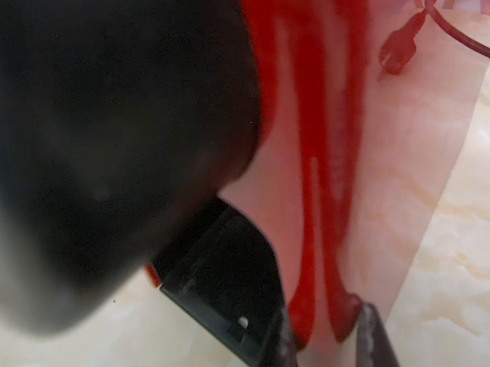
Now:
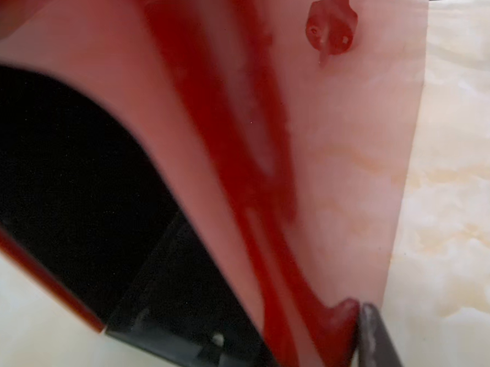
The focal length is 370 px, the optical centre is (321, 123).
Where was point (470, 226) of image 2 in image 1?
[461, 255]
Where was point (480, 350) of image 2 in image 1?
[448, 353]
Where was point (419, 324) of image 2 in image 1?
[405, 321]
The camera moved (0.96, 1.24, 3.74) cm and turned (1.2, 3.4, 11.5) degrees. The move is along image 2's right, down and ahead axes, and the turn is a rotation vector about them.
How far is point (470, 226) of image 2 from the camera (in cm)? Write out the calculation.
In image 1: (461, 255)
Lens distortion: small, but non-square pixels can throw off triangulation
Depth by eye ≈ 16.4 cm
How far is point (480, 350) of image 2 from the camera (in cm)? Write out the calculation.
In image 1: (448, 353)
Lens distortion: small, but non-square pixels can throw off triangulation
Depth by eye ≈ 13.1 cm
